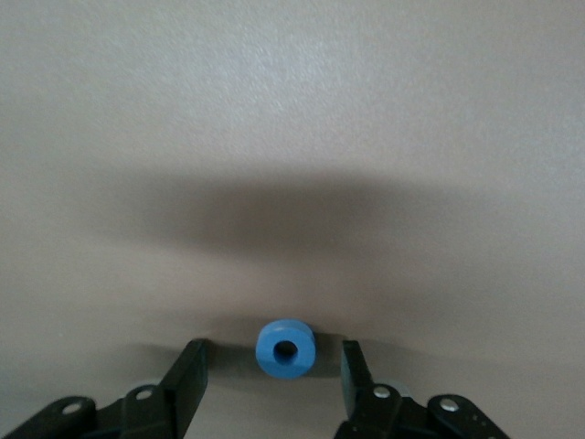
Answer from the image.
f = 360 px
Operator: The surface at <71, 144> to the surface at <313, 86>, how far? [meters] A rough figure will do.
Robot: 0.09 meters
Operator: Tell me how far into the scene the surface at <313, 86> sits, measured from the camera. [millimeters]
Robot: 129 millimeters
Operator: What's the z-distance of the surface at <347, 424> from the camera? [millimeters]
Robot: 91 millimeters
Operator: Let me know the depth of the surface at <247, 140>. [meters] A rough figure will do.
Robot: 0.13 meters
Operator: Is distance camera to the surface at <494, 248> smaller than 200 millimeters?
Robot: yes
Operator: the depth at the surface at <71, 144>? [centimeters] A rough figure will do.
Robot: 13 centimeters
